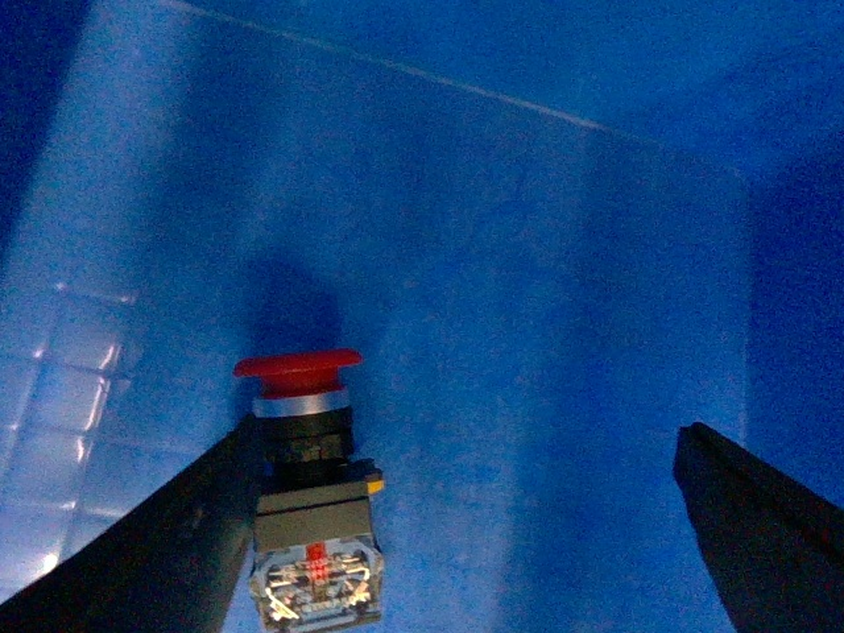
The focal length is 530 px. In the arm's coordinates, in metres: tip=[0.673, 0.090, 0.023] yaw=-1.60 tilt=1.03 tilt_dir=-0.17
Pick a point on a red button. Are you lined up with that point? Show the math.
Red button: pixel (306, 449)
Spot straight below the gripper: (379, 511)
Error right in the image: about -0.028 m
Error up in the image: about 0.012 m
Image right, in the arm's axes = (cos(yaw), sin(yaw)) = (cos(-1.60), sin(-1.60)) = (-0.029, -1.000)
Image up, in the arm's axes = (-sin(yaw), cos(yaw)) = (1.000, -0.029)
Move = error right * image right + error up * image up = -0.028 * (-0.029, -1.000) + 0.012 * (1.000, -0.029) = (0.013, 0.028) m
Target = tip + move = (0.673, 0.090) + (0.013, 0.028) = (0.686, 0.118) m
Distance to move = sqrt(0.013^2 + 0.028^2) = 0.031 m
Lined up (within 0.02 m)? 0.031 >= 0.02, so no
